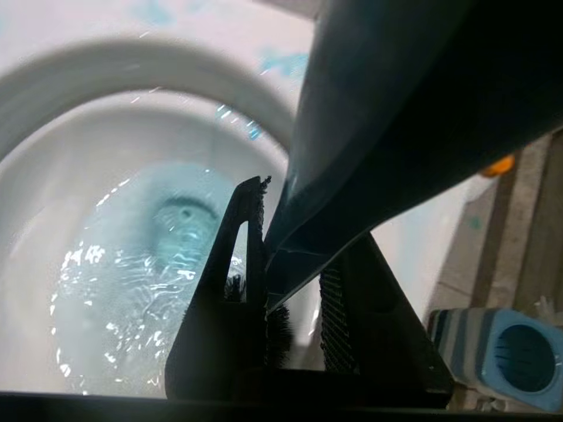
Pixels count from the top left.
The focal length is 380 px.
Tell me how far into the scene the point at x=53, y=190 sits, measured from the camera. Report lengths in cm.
The point at x=53, y=190 sits about 32.7 cm away.
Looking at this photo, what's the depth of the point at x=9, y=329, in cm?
Close to 30.5 cm.
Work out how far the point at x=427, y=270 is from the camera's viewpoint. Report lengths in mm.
I'd estimate 248 mm.
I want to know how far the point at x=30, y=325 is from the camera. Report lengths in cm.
Somewhere near 31.8 cm.
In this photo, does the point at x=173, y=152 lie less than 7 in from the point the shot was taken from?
no
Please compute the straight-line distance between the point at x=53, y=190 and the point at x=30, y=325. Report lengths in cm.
roughly 12.1 cm
